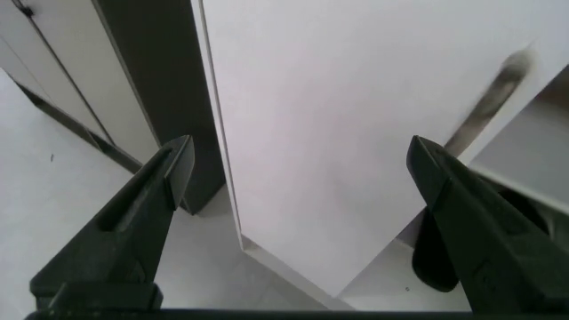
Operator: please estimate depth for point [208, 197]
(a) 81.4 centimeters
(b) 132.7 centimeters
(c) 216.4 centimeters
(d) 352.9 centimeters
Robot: (a)
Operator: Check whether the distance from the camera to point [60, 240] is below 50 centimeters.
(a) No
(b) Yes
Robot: (a)
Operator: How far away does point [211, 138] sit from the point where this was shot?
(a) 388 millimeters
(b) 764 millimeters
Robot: (b)
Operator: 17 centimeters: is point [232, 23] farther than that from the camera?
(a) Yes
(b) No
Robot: (a)
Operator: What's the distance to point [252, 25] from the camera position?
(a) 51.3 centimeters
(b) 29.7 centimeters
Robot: (b)
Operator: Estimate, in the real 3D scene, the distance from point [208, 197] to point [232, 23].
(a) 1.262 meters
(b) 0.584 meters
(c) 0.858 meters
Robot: (b)
